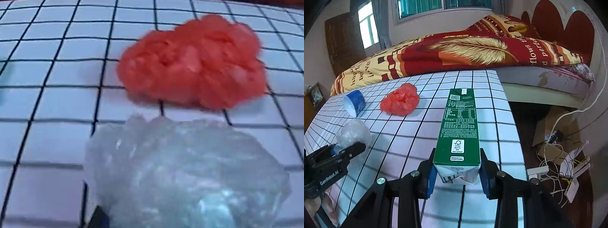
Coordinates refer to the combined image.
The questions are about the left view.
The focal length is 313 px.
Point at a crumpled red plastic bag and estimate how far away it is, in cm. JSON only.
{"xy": [193, 68], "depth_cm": 19.6}
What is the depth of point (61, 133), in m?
0.197
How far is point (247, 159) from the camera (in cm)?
10.0
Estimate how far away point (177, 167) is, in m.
0.091
